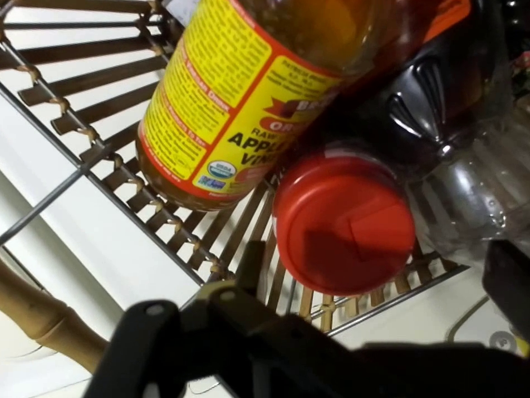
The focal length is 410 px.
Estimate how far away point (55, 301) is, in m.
0.205
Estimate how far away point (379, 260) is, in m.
0.194
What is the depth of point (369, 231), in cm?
18.6
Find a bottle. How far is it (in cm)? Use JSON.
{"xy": [268, 54], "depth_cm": 14.5}
